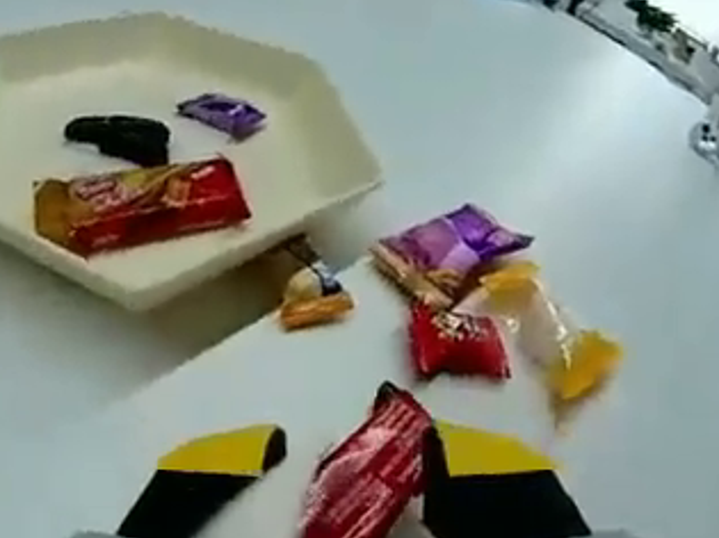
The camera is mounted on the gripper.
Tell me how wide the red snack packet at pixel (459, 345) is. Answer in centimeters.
That'd be about 2.2cm.
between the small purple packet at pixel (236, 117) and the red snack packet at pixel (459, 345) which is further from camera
The small purple packet.
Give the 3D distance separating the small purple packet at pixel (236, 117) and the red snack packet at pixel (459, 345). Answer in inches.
Roughly 6.0in.
